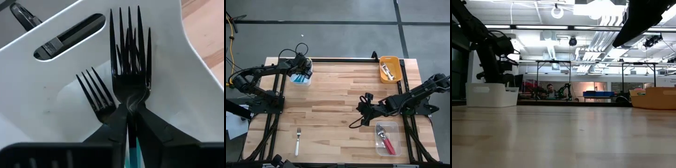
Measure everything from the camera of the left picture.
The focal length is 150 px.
Estimate the real-world distance between the spot at pixel (197, 133) and the spot at pixel (185, 75). (in cm) Roughly is fine.

5 centimeters.

Depth-wise, which is further back, the spot at pixel (42, 25) or the spot at pixel (95, 82)?

The spot at pixel (95, 82).

please estimate depth for the spot at pixel (179, 66)
(in cm) Roughly is fine.

15 centimeters.

What's the distance to the spot at pixel (60, 133) from the camera position? (in cm) Roughly is fine.

15 centimeters.

camera to the spot at pixel (84, 87) distance pls
(in cm) Roughly is fine.

16 centimeters.

Judge whether the spot at pixel (197, 133) lies more than 7 centimeters away from the camera. Answer yes or no.

Yes.

